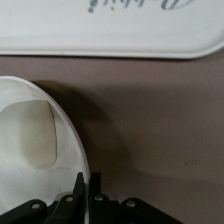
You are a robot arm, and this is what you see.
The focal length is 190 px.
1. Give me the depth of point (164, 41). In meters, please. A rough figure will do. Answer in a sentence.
Measured from the camera, point (164, 41) is 0.15 meters away.
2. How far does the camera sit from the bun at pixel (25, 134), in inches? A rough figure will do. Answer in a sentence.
The z-distance from the camera to the bun at pixel (25, 134) is 7 inches.
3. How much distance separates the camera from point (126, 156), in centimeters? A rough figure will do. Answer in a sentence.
From the viewpoint of this photo, point (126, 156) is 17 centimeters away.
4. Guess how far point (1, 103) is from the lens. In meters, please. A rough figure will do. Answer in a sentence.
The range from the camera to point (1, 103) is 0.19 meters.
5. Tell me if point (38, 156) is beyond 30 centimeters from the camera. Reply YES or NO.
NO
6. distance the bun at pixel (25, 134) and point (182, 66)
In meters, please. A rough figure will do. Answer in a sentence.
Going straight from the bun at pixel (25, 134) to point (182, 66) covers 0.14 meters.
